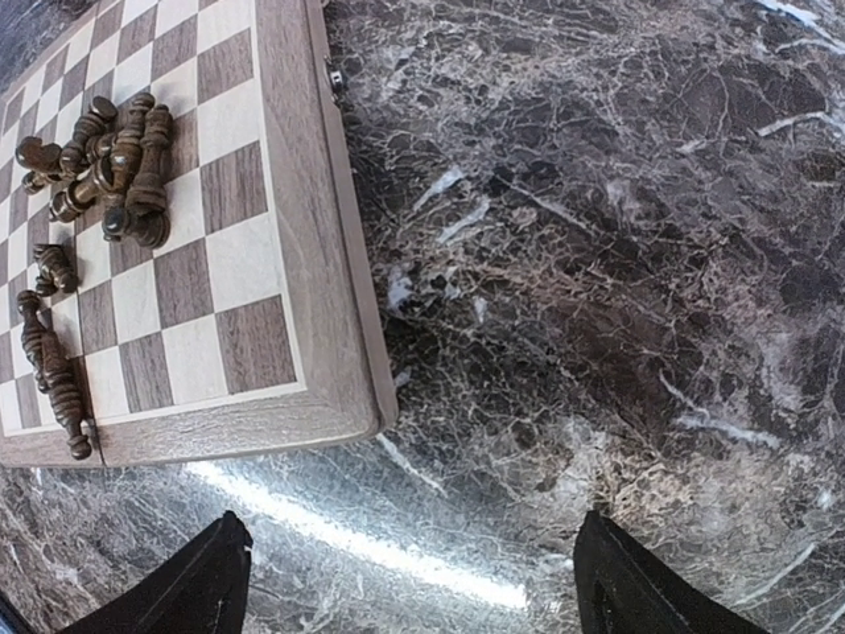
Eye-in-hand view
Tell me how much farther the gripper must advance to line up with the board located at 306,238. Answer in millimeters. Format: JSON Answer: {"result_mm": 84}
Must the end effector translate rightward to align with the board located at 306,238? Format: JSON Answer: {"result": false}
